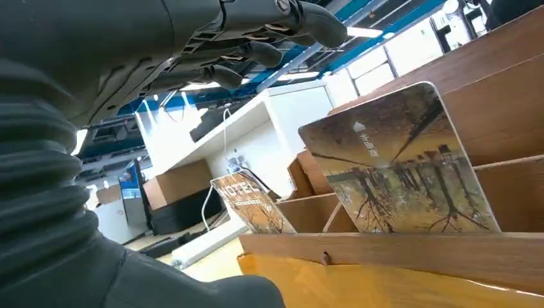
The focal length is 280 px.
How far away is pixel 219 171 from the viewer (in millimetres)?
1050

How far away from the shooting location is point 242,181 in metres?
0.164

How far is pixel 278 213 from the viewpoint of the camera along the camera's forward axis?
0.160 m

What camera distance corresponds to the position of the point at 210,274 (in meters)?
0.369

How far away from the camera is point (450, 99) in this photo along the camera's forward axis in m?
0.164
